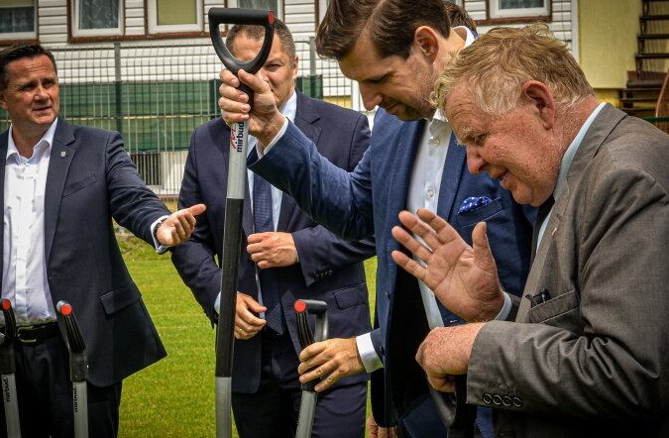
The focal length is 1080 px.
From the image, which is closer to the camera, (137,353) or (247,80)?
(247,80)

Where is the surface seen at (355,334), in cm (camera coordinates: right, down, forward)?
(8, 47, 440)

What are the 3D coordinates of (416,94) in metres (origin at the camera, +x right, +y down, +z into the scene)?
(0.23, -0.35, 3.03)

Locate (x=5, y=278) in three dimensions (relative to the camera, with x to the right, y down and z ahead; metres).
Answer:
(-1.41, 0.26, 4.60)

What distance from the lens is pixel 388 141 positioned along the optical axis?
3303mm

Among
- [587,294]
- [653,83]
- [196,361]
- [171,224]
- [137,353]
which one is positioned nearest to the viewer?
[587,294]

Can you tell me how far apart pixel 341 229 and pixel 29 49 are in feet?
6.91

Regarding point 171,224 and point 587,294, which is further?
point 171,224

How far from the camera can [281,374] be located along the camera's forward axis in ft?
14.0

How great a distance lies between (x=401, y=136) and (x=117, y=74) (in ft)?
55.2

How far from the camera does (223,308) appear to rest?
280 cm

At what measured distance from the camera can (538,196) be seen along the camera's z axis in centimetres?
241

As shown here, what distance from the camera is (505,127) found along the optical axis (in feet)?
7.64

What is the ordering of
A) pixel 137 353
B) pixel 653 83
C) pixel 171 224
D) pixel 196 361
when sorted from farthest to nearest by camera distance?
pixel 653 83, pixel 196 361, pixel 137 353, pixel 171 224

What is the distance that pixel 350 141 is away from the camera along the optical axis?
452 cm

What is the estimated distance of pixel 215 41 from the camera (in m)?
2.75

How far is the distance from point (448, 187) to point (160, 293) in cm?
948

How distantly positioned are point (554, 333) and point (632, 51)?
59.0ft

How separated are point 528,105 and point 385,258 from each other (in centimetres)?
104

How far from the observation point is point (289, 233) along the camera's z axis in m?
4.31

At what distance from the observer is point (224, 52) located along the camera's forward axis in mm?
2745

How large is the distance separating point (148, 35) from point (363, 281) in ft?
54.8
